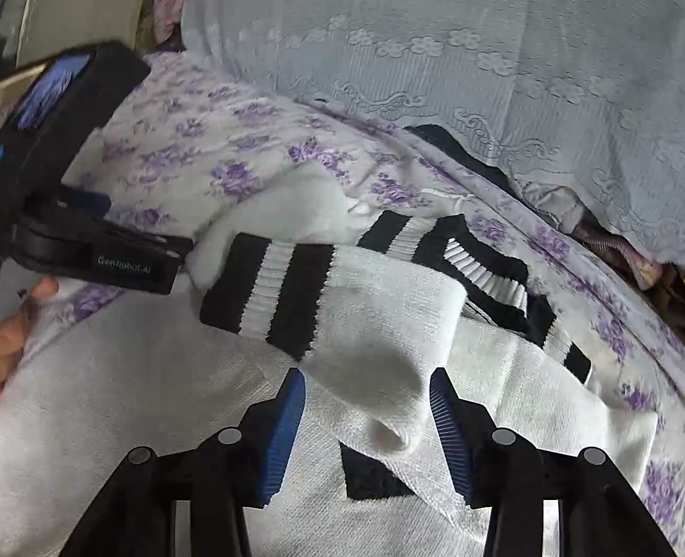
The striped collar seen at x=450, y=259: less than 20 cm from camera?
nope
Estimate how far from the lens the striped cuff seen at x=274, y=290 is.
16.7 cm
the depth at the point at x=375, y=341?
14.9 cm
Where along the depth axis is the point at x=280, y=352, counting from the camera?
16.3 cm
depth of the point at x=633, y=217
27.8 cm
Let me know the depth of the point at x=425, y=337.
15.2 cm
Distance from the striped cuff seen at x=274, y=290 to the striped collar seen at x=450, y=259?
15.2 cm
